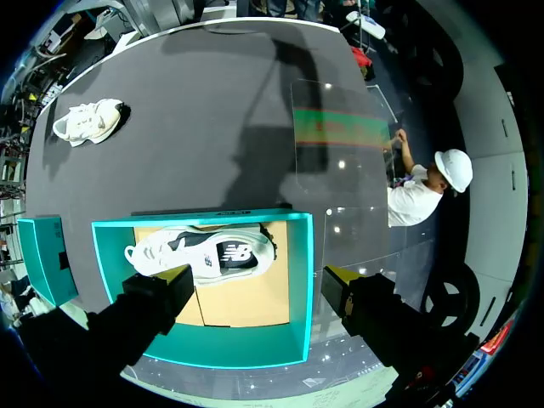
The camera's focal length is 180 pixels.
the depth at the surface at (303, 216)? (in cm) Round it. 24 centimetres.
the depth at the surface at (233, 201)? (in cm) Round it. 37 centimetres.
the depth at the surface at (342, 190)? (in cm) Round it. 39 centimetres.
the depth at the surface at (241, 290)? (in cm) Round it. 36 centimetres.
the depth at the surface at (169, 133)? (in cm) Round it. 35 centimetres.
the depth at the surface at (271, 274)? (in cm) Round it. 37 centimetres.
